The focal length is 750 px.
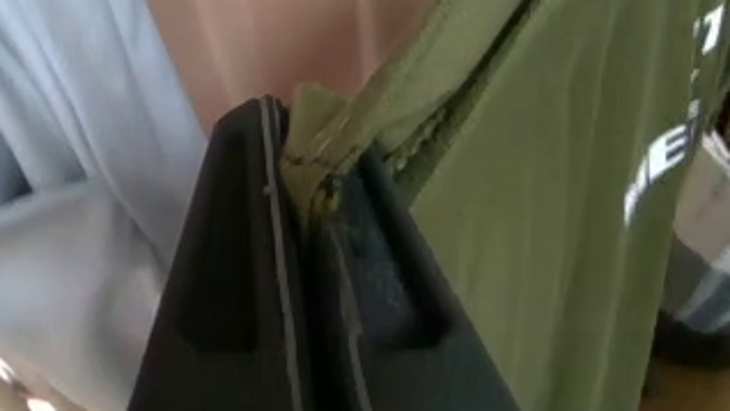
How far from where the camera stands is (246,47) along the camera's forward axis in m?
0.743

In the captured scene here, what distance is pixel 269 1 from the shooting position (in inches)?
28.73

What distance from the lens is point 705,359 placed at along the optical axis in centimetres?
96.9

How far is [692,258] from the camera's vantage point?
772mm

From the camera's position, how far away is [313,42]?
806 mm

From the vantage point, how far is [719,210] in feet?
2.237

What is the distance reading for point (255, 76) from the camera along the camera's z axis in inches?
30.74
